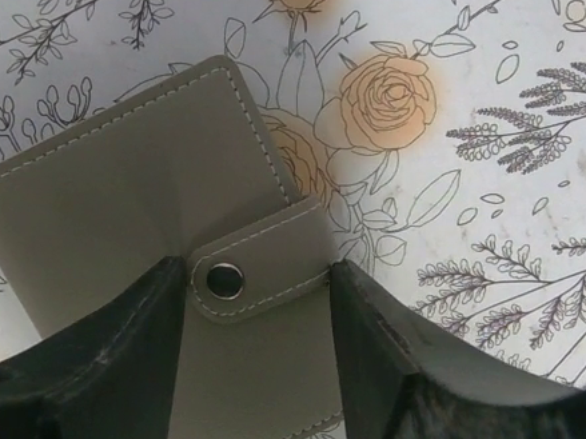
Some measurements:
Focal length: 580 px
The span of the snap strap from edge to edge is 23 mm.
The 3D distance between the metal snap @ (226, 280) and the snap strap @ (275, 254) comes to 14 mm.
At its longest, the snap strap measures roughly 39 mm.
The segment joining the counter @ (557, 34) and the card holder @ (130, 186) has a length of 121 mm.
